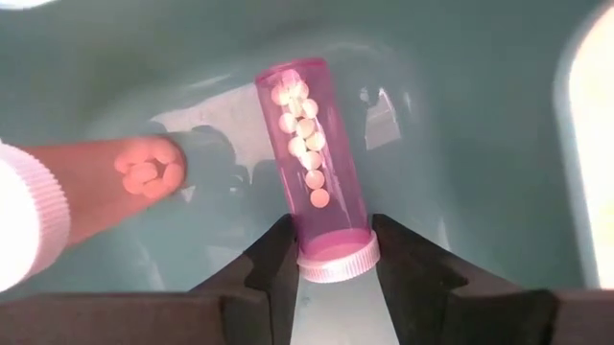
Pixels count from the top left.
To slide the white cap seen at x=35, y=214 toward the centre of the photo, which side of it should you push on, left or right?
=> left
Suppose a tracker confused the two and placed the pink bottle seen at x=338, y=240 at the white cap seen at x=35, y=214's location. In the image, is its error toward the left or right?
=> left
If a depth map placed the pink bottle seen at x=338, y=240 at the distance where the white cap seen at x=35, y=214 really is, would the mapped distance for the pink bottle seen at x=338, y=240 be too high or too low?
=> too low
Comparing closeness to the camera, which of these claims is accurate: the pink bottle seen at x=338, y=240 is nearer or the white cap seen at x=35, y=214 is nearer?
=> the white cap is nearer
